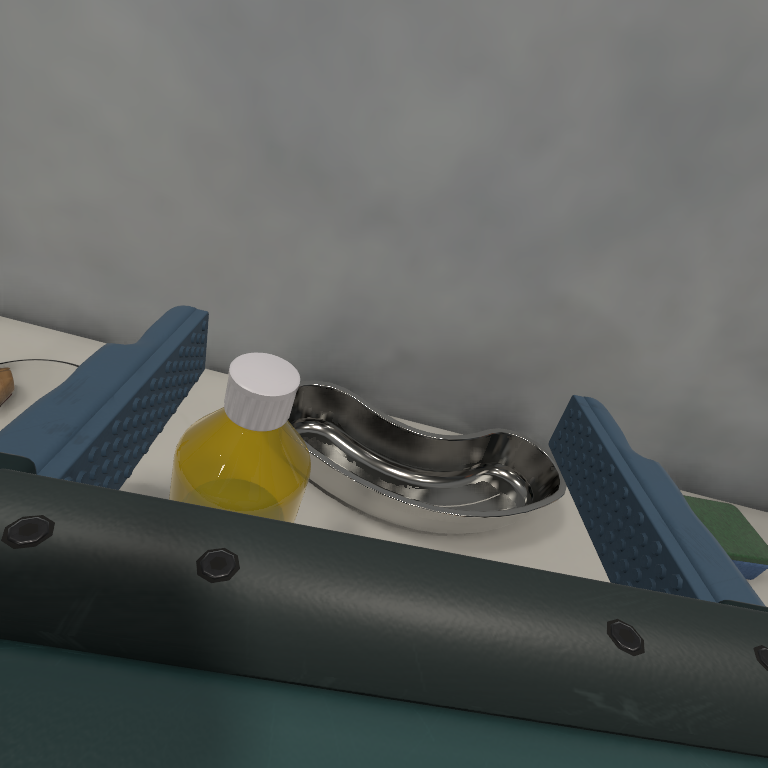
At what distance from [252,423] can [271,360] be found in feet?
0.092

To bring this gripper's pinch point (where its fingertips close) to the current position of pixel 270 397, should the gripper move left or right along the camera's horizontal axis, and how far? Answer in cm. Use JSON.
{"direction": "left", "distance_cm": 4.6}

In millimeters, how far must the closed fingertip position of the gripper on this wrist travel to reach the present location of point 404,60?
258

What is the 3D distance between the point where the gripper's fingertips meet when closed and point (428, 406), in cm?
32.4

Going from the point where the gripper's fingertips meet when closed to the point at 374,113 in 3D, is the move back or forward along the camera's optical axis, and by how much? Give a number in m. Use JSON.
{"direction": "forward", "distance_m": 0.176}

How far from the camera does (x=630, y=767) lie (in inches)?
1.88

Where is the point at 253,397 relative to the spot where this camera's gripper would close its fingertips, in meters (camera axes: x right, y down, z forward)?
(-0.053, 0.006, 0.040)

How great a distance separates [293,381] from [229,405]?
0.027m

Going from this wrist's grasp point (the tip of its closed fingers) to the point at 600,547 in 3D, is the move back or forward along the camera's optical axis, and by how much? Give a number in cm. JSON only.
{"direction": "back", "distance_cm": 3.2}

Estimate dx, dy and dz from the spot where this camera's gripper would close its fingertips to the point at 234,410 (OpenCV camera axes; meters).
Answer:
(-0.062, 0.011, 0.047)

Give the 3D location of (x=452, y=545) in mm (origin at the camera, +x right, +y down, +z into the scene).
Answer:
(52, 122, 376)

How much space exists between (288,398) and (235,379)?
0.072 feet

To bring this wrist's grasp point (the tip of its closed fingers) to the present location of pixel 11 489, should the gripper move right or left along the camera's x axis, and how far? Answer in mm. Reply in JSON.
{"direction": "left", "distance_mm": 46}

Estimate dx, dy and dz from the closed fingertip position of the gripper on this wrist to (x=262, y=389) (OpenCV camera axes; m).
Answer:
(-0.049, 0.003, 0.041)

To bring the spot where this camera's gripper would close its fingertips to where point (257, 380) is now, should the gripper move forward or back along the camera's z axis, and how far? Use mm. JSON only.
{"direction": "forward", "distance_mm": 44}

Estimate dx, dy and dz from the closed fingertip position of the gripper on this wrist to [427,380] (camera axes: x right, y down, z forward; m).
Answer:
(0.038, -0.002, 0.303)

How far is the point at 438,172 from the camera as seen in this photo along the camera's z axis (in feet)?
1.150

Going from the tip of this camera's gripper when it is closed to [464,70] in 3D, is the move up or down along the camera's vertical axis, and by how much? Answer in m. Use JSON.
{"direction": "up", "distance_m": 0.198}

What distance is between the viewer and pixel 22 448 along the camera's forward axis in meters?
0.081

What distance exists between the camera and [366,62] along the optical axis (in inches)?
12.30
